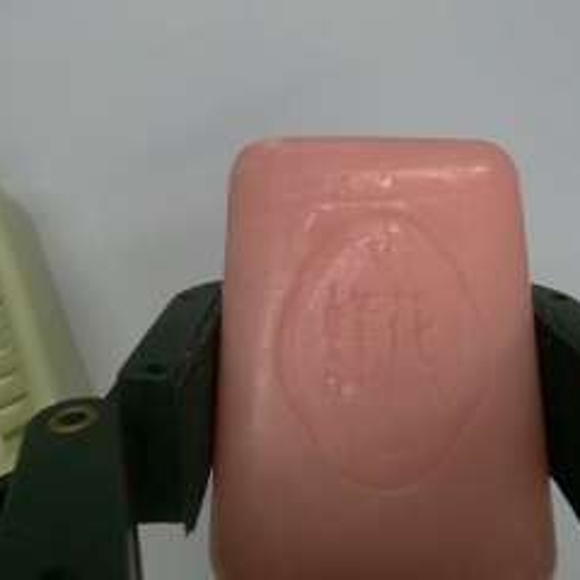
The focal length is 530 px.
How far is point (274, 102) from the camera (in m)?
0.24
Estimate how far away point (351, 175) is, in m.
0.09
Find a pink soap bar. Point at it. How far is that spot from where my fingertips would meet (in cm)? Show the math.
Where the fingertips would meet: at (356, 325), depth ≈ 11.4 cm
Pink soap bar: at (380, 472), depth ≈ 7.6 cm
Ahead = object depth - fingertip depth = 7.6 - 11.4 = -3.8 cm
Right of the fingertips ≈ 0.0 cm
Down from the fingertips ≈ 1.9 cm
Distance = sqrt(ahead^2 + right^2 + down^2) = sqrt((-3.8)^2 + 0.0^2 + 1.9^2) = 4.2 cm
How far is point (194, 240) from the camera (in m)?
0.21
